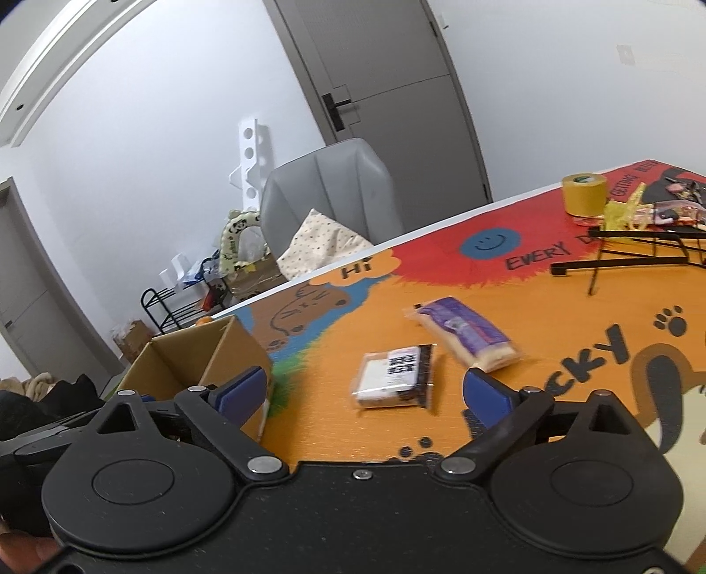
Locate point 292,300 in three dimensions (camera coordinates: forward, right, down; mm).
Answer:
(552, -117, 13)

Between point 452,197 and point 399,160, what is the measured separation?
16.43 inches

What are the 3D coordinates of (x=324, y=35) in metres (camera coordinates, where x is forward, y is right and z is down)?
(1.458, -0.212, -1.460)

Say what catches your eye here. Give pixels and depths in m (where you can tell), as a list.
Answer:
- mat (551,322): 0.296 m
- cardboard box (208,358)

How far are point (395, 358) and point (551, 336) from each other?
156 mm

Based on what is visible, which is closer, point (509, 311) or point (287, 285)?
point (509, 311)

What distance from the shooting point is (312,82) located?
5.258ft

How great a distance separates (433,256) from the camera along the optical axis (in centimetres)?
49.6

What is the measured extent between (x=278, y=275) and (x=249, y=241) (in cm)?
25.3

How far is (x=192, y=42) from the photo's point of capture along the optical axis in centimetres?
136.5

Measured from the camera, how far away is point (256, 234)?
175.8cm

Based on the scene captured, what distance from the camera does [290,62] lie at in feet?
5.009

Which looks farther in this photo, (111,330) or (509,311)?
(111,330)

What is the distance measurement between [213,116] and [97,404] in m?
1.703

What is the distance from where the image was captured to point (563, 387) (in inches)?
9.18

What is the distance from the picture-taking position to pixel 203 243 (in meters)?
2.020

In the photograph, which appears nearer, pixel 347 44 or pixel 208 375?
pixel 208 375

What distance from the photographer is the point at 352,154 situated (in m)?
1.024
